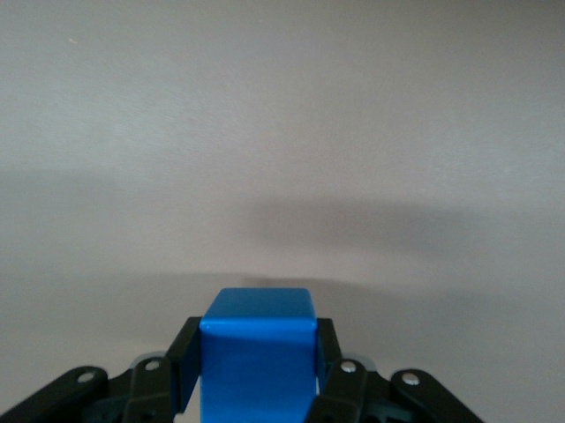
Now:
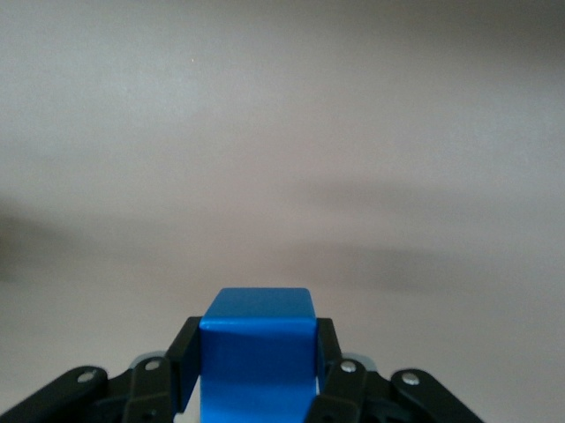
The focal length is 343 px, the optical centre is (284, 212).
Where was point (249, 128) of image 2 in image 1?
[181, 161]
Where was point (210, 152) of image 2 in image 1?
[113, 207]
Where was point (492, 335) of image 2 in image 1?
out of view
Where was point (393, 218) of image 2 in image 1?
[448, 312]
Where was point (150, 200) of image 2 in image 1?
[8, 295]
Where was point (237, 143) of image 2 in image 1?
[160, 188]
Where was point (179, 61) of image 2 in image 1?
[49, 44]
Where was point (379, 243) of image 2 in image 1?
[425, 358]
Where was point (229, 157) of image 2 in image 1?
[148, 214]
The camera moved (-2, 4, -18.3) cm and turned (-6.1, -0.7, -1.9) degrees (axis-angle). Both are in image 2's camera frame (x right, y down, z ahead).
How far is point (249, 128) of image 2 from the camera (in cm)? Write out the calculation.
Same point in image 1: (181, 161)
Lens distortion: small
With the camera's turn undone = (181, 161) rotated by (6.1, 0.7, 1.9) degrees = (186, 120)
Parallax in x = 186 - 249 = -63 px
Pixels from centre = 186 - 284 = -98 px
Depth = (focal length * move right - pixels from centre * move ahead) / parallax = (343 * (-2) - (-98) * (-18.3)) / (-63) = (-686 - 1793.4) / (-63) = -2479.4 / (-63) = 39.4 cm
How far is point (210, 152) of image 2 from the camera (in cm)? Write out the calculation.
Same point in image 1: (113, 207)
Lens distortion: small
With the camera's turn undone = (113, 207) rotated by (6.1, 0.7, 1.9) degrees = (118, 165)
Parallax in x = 118 - 210 = -92 px
Pixels from centre = 118 - 284 = -166 px
Depth = (focal length * move right - pixels from centre * move ahead) / parallax = (343 * (-2) - (-166) * (-18.3)) / (-92) = (-686 - 3037.8) / (-92) = -3723.8 / (-92) = 40.5 cm
